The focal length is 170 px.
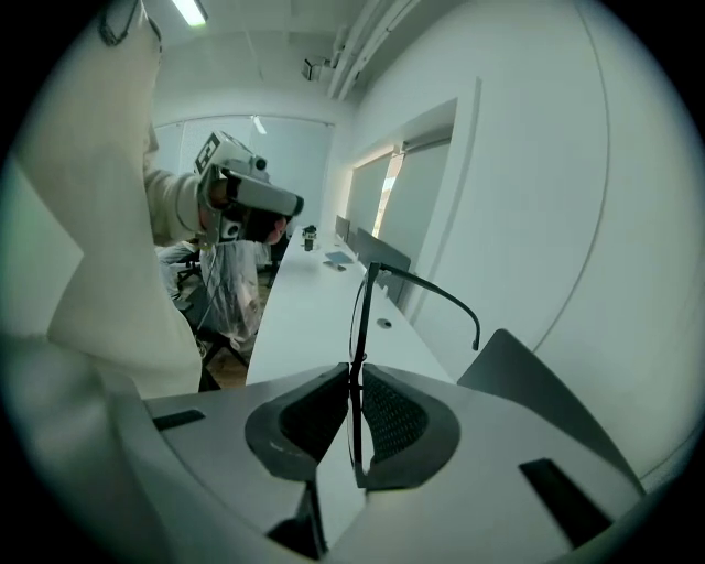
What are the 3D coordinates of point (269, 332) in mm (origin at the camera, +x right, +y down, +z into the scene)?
(-286, 169, 510)

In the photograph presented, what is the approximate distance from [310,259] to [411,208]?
0.82 meters

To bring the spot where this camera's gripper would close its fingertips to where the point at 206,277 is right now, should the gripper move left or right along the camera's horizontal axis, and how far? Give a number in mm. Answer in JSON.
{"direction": "left", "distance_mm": 617}

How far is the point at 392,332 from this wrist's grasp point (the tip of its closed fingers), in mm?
570

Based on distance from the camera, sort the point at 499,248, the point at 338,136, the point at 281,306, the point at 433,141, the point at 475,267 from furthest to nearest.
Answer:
the point at 338,136, the point at 433,141, the point at 281,306, the point at 475,267, the point at 499,248

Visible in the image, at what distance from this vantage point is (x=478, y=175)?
44.9cm

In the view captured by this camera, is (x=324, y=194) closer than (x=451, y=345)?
No

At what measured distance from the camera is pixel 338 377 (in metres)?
0.09

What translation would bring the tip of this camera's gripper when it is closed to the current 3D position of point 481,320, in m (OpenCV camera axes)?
(0.424, 0.072, 0.350)

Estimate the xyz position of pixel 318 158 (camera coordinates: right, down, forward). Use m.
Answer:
(-0.545, -1.918, 2.188)

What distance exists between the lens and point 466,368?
1.572 ft

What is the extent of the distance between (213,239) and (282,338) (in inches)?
15.33

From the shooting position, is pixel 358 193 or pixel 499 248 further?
pixel 358 193

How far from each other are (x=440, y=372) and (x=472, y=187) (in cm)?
66.3

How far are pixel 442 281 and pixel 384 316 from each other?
0.29m

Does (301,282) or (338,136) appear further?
(338,136)

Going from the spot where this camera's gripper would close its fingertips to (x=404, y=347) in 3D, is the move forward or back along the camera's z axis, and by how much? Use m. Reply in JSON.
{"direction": "forward", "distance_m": 0.459}

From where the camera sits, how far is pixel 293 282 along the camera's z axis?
0.85 m

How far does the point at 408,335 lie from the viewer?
0.63 m

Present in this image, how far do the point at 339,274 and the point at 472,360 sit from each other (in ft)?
2.72

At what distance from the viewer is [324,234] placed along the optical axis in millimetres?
2209

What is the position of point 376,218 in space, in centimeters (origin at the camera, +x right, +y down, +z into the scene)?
(21.6, -62.3, 156.2)

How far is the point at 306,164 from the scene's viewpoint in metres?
2.20

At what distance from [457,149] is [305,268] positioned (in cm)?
101.2

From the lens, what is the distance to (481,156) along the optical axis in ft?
1.38

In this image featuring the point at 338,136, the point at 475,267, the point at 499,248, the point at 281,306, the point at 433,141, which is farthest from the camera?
the point at 338,136

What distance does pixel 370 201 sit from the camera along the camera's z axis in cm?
170.5
